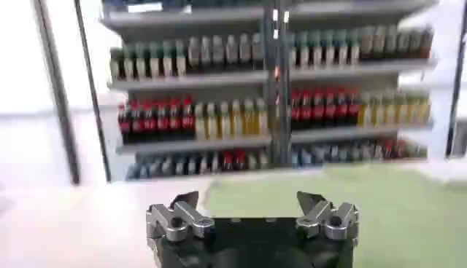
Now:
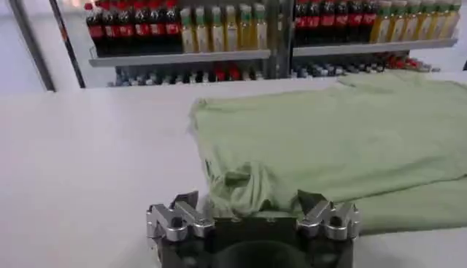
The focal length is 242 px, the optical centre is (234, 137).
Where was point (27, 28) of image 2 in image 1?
[65, 121]
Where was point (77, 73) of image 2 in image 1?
[104, 160]
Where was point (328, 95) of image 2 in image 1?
[316, 185]
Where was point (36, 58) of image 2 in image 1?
[67, 145]
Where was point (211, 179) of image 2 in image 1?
hidden
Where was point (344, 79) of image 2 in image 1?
[330, 169]
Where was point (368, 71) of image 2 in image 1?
[362, 150]
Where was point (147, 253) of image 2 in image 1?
out of view
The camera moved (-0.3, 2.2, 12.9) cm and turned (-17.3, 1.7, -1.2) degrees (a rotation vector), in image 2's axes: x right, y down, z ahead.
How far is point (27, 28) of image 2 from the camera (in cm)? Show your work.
Match in image 1: (65, 121)
Lens distortion: small
Without the rotation = (65, 121) rotated by (17.3, -1.7, 1.2) degrees = (42, 38)
Disparity in x = 42 - 27 = 15 px
Pixels from centre = 42 - 234 = -192 px
Depth = (focal length × move right - pixels from centre × move ahead) / disparity = (242 × (-0.3) - (-192) × 12.9) / 15 = (-72.6 - (-2476.8)) / 15 = 2404.2 / 15 = 160.3 cm
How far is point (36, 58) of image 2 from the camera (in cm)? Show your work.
Match in image 1: (67, 145)
Lens distortion: small
Without the rotation = (67, 145) rotated by (17.3, -1.7, 1.2) degrees = (50, 66)
Disparity in x = 50 - 36 = 14 px
Pixels from centre = 50 - 234 = -184 px
Depth = (focal length × move right - pixels from centre × move ahead) / disparity = (242 × (-0.3) - (-184) × 12.9) / 14 = (-72.6 - (-2373.6)) / 14 = 2301 / 14 = 164.4 cm
